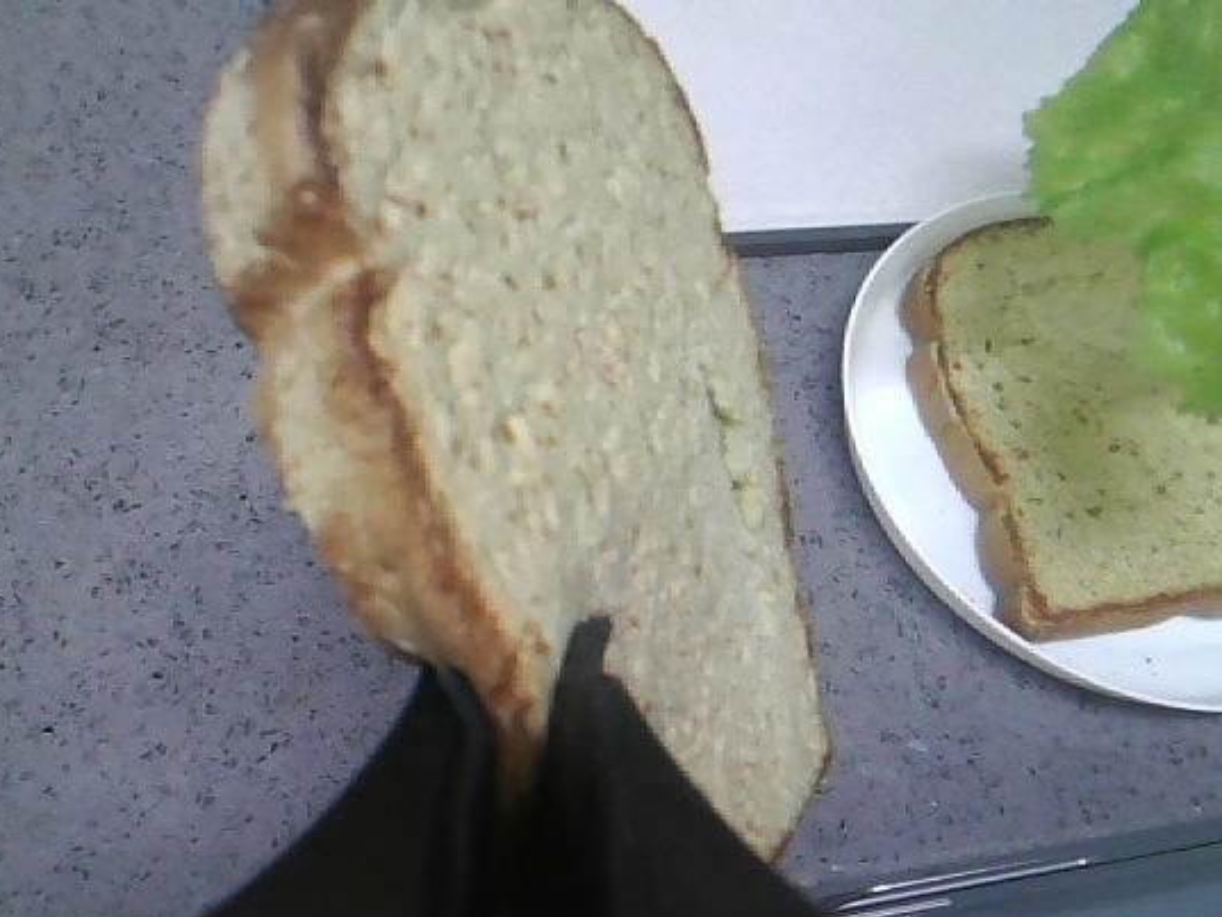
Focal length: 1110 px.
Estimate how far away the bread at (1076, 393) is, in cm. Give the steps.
Physical span ≈ 13.6 cm
Opposite edges: (1011, 221), (1162, 617)
Apparent span = √((1162 - 1011)² + (617 - 221)²) = 424 px
Depth = focal length · physical span / apparent span = 1110 · 13.6 / 424 = 35.6 cm
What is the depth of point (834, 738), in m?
0.306
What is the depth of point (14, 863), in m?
0.268
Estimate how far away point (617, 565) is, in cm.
13.3
